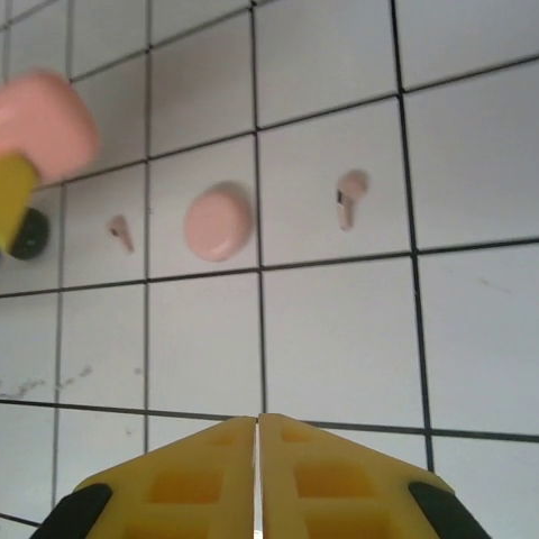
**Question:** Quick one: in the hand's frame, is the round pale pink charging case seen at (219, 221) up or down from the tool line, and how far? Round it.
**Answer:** Move 0.03 m down.

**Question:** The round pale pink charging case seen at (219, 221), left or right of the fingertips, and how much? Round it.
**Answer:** My estimate is 0.02 m left.

